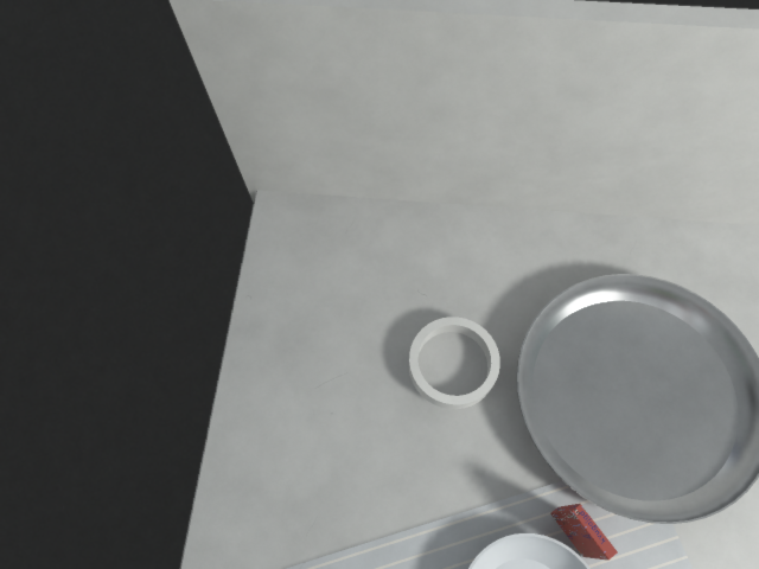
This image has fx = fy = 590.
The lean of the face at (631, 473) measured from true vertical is 90°.
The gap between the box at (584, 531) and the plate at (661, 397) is 0.016 m.
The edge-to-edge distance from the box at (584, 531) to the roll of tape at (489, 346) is 0.125 m.
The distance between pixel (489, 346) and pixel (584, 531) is 0.194 m.
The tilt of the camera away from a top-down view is 23°.
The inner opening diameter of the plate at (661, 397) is 0.247 m.
